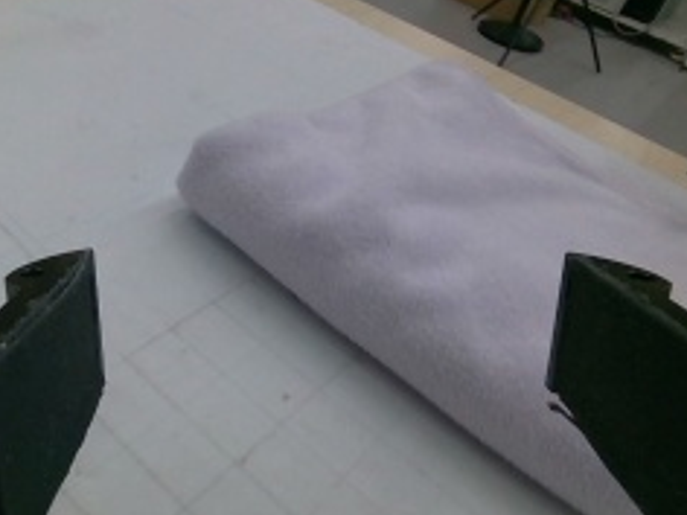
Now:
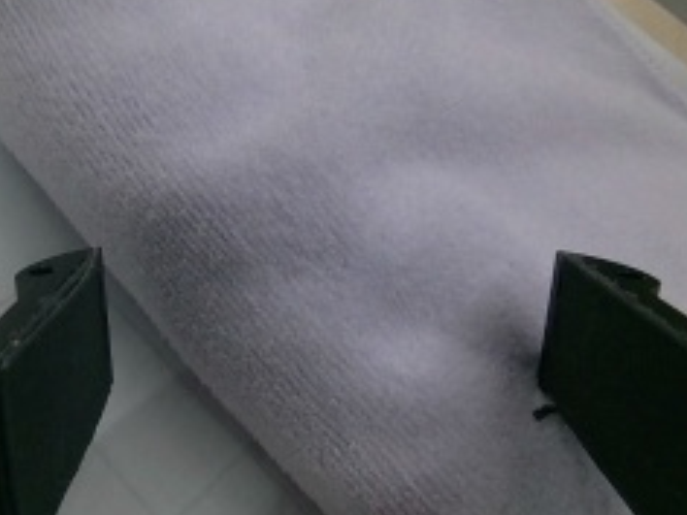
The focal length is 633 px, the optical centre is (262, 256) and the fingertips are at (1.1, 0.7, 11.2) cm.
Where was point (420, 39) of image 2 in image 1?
[414, 151]
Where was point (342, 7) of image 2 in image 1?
[370, 140]
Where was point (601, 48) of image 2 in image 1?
[532, 148]
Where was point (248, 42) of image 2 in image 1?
[327, 160]
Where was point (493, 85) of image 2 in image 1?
[459, 169]
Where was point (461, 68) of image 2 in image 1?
[439, 162]
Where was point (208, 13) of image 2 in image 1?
[307, 149]
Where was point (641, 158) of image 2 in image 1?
[565, 204]
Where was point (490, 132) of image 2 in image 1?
[460, 191]
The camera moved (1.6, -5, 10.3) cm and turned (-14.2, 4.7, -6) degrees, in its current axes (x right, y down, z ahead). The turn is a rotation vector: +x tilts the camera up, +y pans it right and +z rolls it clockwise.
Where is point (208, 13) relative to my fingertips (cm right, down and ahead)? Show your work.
Same point in image 1: (307, 149)
Lens distortion: small
Without the rotation = (307, 149) rotated by (14.2, -4.7, 6) degrees = (277, -19)
Parallax in x = 277 - 208 = 69 px
Pixels from centre = 277 - 262 = 15 px
Depth = (focal length * move right - pixels from centre * move ahead) / parallax = (633 * 1.6 - 15 * 10.3) / 69 = (1012.8 - 154.5) / 69 = 858.3 / 69 = 12.4 cm
Right of the camera = (x - centre x) * depth / focal length = (208 - 262) * 12.4 / 633 = -1.1 cm
Down from the camera = (y - centre y) * depth / focal length = (13 - 256) * 12.4 / 633 = -4.8 cm
From the fingertips = (right, down, depth) - fingertips = (-1.1, -4.8, 12.4) - (1.1, 0.7, 11.2) = (-2.2, -5.5, 1.2) cm
Between the fingers? no
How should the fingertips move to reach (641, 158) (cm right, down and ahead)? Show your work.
Same point in image 1: (565, 204)
Lens distortion: small
Without the rotation = (565, 204) rotated by (14.2, -4.7, 6) degrees = (527, 75)
Parallax in x = 527 - 641 = -114 px
Pixels from centre = 527 - 262 = 265 px
Depth = (focal length * move right - pixels from centre * move ahead) / parallax = (633 * 1.6 - 265 * 10.3) / (-114) = (1012.8 - 2729.5) / (-114) = -1716.7 / (-114) = 15.1 cm
Right of the camera = (x - centre x) * depth / focal length = (641 - 262) * 15.1 / 633 = 9.0 cm
Down from the camera = (y - centre y) * depth / focal length = (158 - 256) * 15.1 / 633 = -2.3 cm
From the fingertips = (right, down, depth) - fingertips = (9.0, -2.3, 15.1) - (1.1, 0.7, 11.2) = (7.9, -3.0, 3.9) cm
Between the fingers? no
